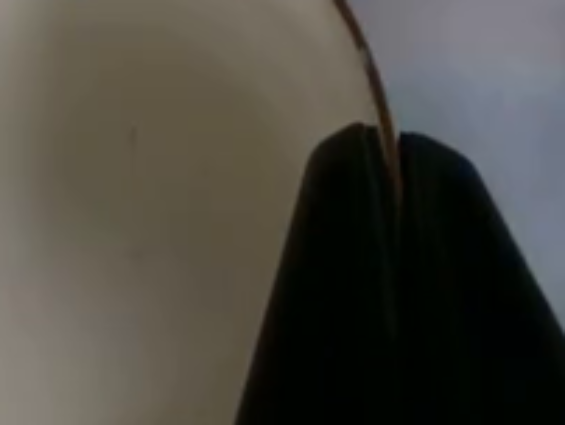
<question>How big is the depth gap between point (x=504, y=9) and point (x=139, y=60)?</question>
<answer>0.056 meters.</answer>
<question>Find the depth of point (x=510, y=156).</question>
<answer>0.238 meters.</answer>
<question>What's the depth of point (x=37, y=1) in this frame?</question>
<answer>0.182 meters.</answer>
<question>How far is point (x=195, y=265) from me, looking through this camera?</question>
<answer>0.178 meters.</answer>
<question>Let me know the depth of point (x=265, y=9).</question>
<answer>0.166 meters.</answer>
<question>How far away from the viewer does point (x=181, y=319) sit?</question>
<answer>0.178 meters.</answer>
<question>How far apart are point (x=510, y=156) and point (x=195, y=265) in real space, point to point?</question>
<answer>0.100 meters.</answer>
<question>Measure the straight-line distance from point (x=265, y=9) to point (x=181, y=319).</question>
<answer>0.060 meters.</answer>
